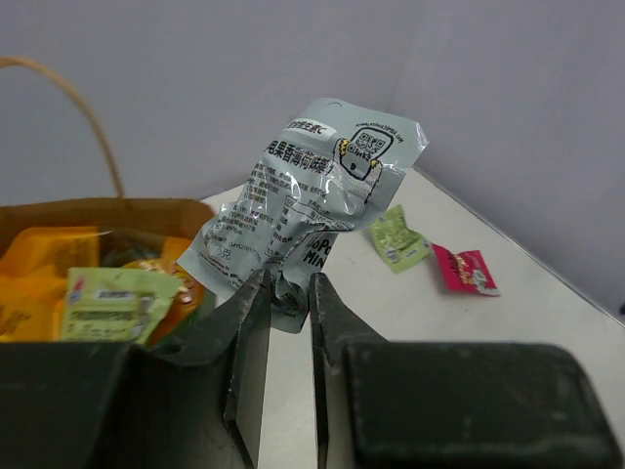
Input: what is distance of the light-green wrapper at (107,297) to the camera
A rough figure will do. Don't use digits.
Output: twenty-seven centimetres
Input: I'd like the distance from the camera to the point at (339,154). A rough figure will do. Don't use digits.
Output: fourteen centimetres
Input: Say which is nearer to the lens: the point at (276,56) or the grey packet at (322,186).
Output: the grey packet at (322,186)
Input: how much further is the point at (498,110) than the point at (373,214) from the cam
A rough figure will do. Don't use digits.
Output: fifty-two centimetres
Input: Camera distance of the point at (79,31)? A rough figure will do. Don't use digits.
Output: thirty-seven centimetres
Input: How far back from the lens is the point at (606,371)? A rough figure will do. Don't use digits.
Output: fifty-five centimetres
